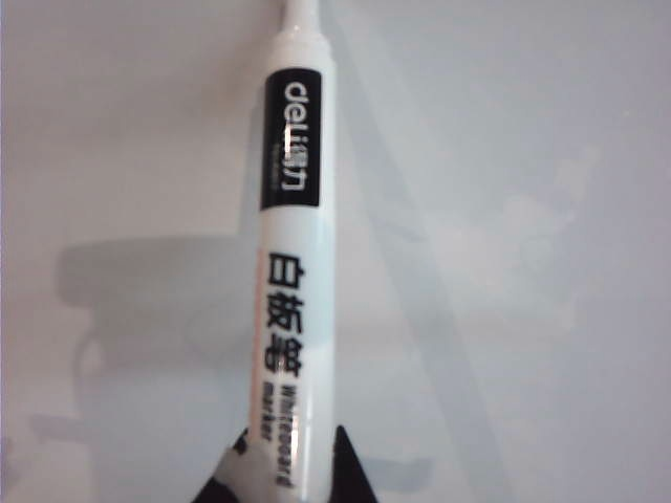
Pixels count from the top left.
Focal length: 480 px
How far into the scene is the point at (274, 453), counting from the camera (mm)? 82
